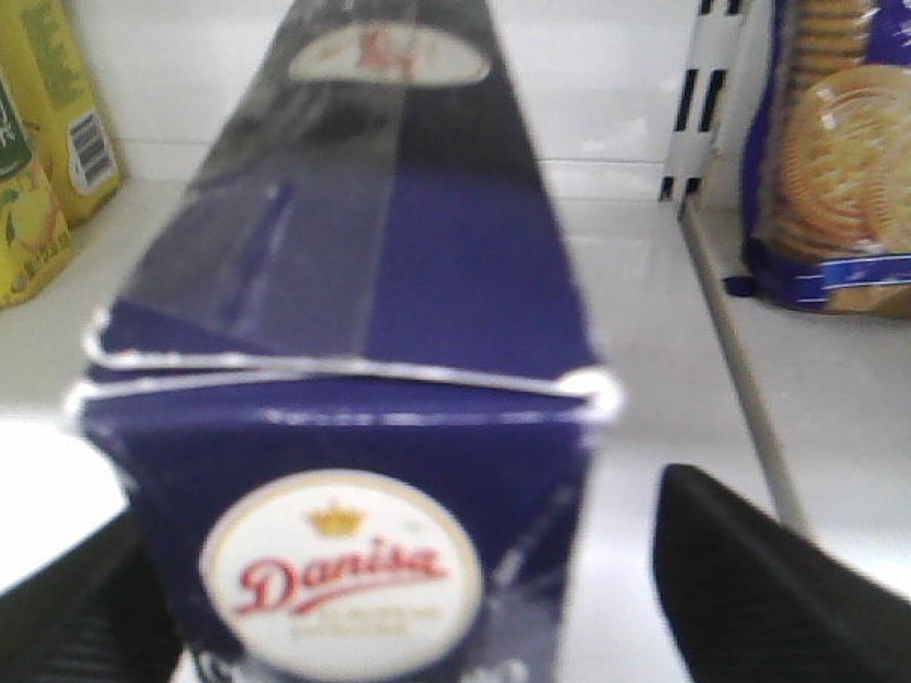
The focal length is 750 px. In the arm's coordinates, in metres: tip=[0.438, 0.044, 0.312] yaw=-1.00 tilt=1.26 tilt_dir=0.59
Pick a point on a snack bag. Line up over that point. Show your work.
Snack bag: pixel (828, 143)
Spot straight below the gripper: (431, 522)
Offset right in the image ≈ 0.129 m
Offset up in the image ≈ 0.155 m
Image right, in the arm's axes = (cos(yaw), sin(yaw)) = (cos(-1.00), sin(-1.00)) = (0.540, -0.841)
Image up, in the arm's axes = (-sin(yaw), cos(yaw)) = (0.841, 0.540)
Move = offset right × image right + offset up × image up = 0.129 × (0.540, -0.841) + 0.155 × (0.841, 0.540) = (0.200, -0.025) m
Goal = tip + move = (0.438, 0.044) + (0.200, -0.025) = (0.638, 0.019) m
Length of the move = √(0.200² + (-0.025)²) = 0.202 m
Lined up to begin with (within 0.02 m)? 0.202 ≥ 0.02, so no
